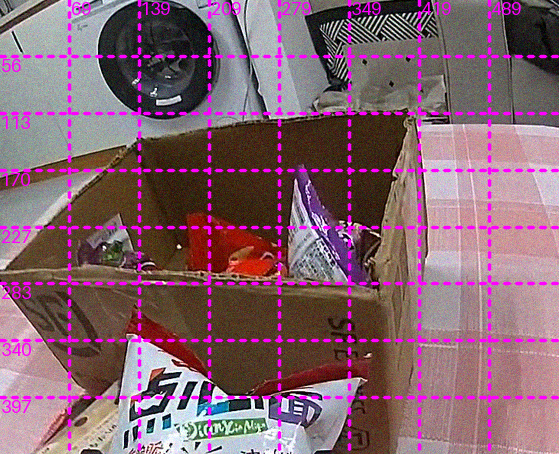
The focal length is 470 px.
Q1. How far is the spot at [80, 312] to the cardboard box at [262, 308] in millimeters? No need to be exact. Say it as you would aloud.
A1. one hundred ten millimetres

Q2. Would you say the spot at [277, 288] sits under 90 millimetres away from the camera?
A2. nope

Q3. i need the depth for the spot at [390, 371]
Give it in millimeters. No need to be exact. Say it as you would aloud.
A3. one hundred seventy millimetres

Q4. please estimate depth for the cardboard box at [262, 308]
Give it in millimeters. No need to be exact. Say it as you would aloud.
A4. one hundred seventy-two millimetres

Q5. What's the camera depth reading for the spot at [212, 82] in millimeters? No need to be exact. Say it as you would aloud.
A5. one thousand eight hundred forty-one millimetres

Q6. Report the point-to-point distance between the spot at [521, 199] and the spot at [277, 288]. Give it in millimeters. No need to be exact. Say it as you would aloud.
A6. three hundred twenty-two millimetres

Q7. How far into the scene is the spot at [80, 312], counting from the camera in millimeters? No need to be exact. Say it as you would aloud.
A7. two hundred twenty-four millimetres

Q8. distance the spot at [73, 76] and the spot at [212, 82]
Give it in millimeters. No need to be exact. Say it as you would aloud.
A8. seven hundred fifty-one millimetres

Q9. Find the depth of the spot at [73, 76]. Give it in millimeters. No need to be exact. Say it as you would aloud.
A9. two thousand fifty-eight millimetres

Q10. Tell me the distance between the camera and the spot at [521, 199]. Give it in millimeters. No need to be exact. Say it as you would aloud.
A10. three hundred ninety-two millimetres

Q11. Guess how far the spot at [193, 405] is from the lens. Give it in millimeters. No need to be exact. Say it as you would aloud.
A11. one hundred fifteen millimetres

